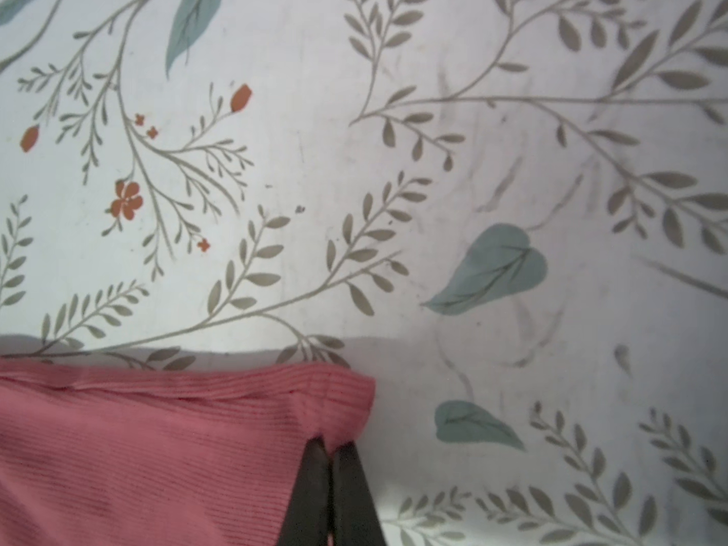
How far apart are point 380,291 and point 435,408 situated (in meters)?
0.034

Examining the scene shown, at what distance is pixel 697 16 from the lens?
0.292ft

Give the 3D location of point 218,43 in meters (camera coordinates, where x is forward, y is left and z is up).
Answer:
(0.104, 0.047, 0.069)

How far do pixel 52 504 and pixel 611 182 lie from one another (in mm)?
196

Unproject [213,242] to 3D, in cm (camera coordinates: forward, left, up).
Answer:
(10.6, 4.9, 0.9)

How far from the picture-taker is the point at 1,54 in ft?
0.375

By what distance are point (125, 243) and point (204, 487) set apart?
3.12 inches

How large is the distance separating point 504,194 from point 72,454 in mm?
160

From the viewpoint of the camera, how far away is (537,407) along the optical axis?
0.096m

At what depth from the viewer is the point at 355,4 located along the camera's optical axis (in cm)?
9.9

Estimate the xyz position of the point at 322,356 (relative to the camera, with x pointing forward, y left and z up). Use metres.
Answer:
(0.103, 0.013, -0.023)

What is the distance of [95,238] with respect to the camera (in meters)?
0.111

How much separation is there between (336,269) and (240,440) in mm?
57

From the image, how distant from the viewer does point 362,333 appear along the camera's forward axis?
0.101 meters

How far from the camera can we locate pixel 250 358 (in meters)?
0.106

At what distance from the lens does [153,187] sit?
0.108 meters

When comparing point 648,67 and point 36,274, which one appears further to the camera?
point 36,274

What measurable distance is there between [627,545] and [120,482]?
147 mm

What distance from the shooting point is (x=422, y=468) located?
3.94 inches
